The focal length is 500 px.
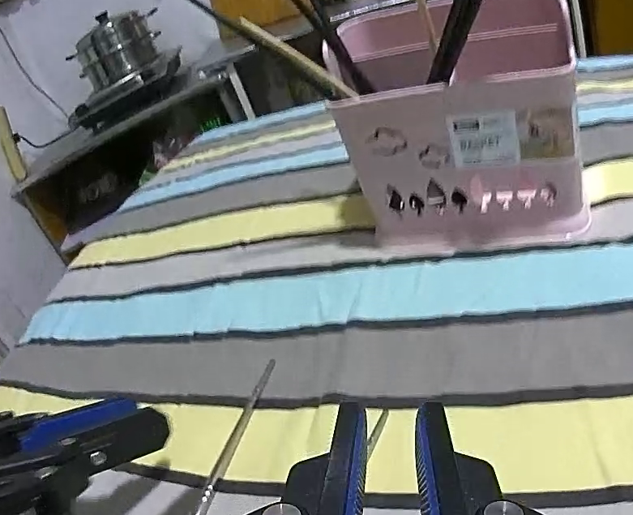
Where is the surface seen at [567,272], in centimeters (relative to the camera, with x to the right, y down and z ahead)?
(13.8, 0.7, 25.1)

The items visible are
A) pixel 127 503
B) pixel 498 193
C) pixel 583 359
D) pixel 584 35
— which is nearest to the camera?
pixel 583 359

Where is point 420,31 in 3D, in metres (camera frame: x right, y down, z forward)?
(0.067, -0.159, 0.317)

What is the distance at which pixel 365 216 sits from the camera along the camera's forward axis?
14.80 inches

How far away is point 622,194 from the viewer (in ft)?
0.933

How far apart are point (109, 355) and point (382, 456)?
240mm

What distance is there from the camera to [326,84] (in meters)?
0.285

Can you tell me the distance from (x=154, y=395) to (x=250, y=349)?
73 mm

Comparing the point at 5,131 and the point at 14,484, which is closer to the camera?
the point at 14,484

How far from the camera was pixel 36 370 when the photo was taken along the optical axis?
384 mm

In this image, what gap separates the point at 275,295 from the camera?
0.333 metres

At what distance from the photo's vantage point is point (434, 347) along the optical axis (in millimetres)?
249

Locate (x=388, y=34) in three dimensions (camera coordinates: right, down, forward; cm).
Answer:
(4.6, -15.8, 32.6)

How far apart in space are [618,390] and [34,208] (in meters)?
1.555

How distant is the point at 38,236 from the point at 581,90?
1.476m

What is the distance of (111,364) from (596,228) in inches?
13.65

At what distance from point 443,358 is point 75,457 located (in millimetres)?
176

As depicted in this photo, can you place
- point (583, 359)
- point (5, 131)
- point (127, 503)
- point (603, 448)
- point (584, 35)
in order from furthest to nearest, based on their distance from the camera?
point (584, 35) > point (5, 131) > point (127, 503) > point (583, 359) > point (603, 448)

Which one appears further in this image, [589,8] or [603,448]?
[589,8]

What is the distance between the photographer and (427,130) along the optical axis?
0.888 feet

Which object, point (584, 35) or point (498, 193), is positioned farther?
point (584, 35)

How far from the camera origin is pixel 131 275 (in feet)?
1.450

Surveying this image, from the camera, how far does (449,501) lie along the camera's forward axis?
0.256ft
